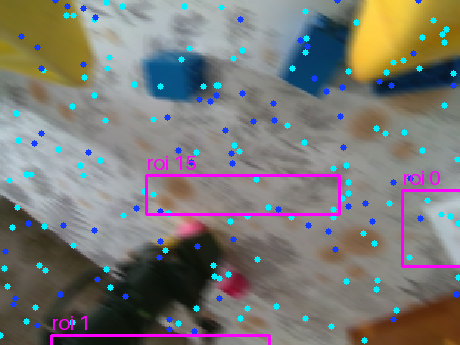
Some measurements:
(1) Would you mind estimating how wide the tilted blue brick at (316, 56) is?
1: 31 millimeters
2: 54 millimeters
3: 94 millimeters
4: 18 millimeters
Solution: 1
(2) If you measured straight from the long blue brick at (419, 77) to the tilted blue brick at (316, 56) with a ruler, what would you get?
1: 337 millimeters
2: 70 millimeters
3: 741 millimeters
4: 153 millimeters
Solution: 2
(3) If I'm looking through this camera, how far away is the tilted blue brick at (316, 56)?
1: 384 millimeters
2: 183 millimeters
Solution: 2
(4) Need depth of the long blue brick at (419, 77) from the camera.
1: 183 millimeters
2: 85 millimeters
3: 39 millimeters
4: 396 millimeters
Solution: 1
